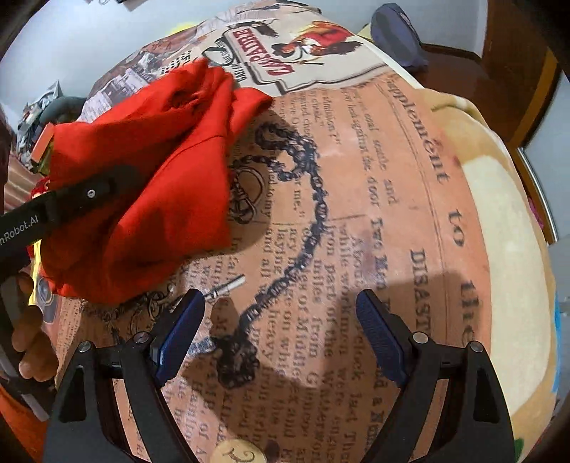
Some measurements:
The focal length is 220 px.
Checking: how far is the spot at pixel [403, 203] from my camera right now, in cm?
12.3 centimetres
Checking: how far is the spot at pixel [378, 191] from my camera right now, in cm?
13.4 centimetres
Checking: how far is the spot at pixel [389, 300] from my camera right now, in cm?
10.9 centimetres
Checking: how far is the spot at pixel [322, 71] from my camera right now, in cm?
22.6 centimetres
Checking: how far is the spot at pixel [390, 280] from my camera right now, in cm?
11.3 centimetres
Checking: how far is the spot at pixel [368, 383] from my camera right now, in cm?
9.3 centimetres
